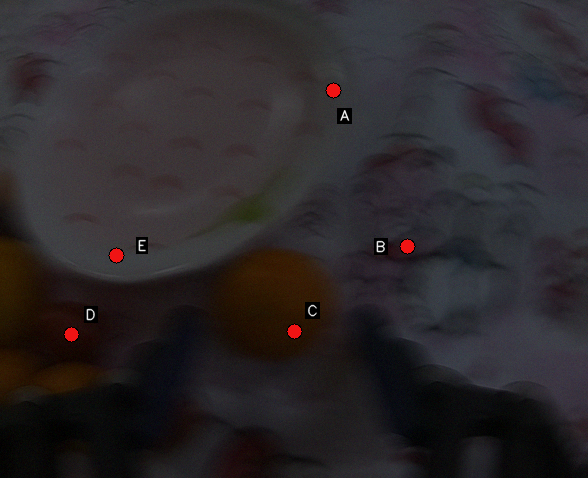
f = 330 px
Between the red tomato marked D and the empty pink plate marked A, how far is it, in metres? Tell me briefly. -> They're about 0.169m apart.
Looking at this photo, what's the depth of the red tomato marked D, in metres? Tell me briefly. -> 0.117m, roughly.
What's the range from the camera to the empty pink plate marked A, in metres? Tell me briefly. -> About 0.148m.
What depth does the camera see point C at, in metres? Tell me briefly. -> The depth is 0.108m.
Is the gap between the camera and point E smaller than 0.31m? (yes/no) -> yes
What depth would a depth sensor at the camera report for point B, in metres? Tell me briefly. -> Its depth is about 0.132m.
